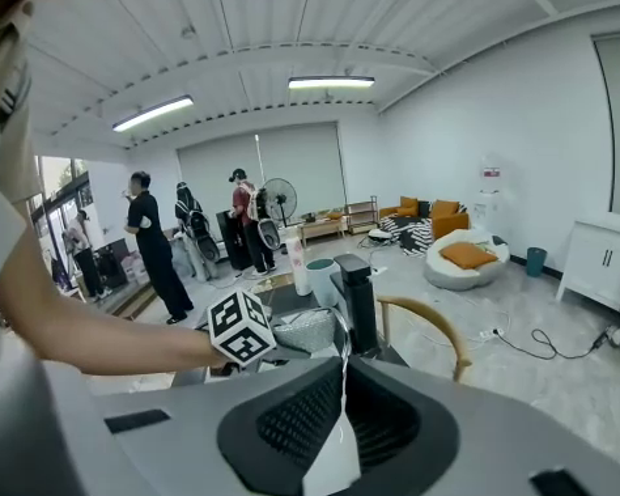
Prompt: What's farther from the viewpoint: the spot at pixel <518, 314> or the spot at pixel <285, 113>? Answer in a sentence.
Response: For the spot at pixel <518, 314> versus the spot at pixel <285, 113>, the deeper object is the spot at pixel <285, 113>.

Prompt: From where the camera sits, does the spot at pixel <446, 113> lie nearer than the spot at pixel <281, 173>?
Response: yes

Prompt: Camera distance of the spot at pixel <379, 287>? Answer in a sentence.
Response: The estimated depth of the spot at pixel <379, 287> from the camera is 1.99 m.

Prompt: Report the depth value at the spot at pixel <423, 135>. Answer in a sentence.
Response: The spot at pixel <423, 135> appears at a camera distance of 2.81 m.

